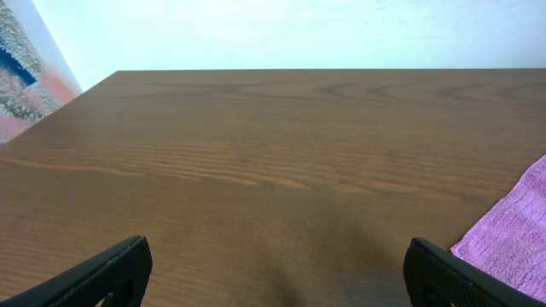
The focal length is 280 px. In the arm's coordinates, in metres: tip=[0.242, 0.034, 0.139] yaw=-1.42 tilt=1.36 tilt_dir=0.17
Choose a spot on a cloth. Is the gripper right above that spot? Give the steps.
Cloth: pixel (501, 246)
Where the gripper would land: below the image
Offset right in the image ≈ 0.195 m
Offset up in the image ≈ 0.091 m
Image right, in the arm's axes = (cos(yaw), sin(yaw)) = (cos(-1.42), sin(-1.42)) = (0.150, -0.989)
Image up, in the arm's axes = (-sin(yaw), cos(yaw)) = (0.989, 0.150)
Move = offset right * image right + offset up * image up = 0.195 * (0.150, -0.989) + 0.091 * (0.989, 0.150) = (0.119, -0.179) m
Goal = tip + move = (0.242, 0.034) + (0.119, -0.179) = (0.361, -0.145) m
Distance to move = sqrt(0.119^2 + (-0.179)^2) = 0.215 m
Lined up (within 0.02 m)? 0.215 >= 0.02, so no
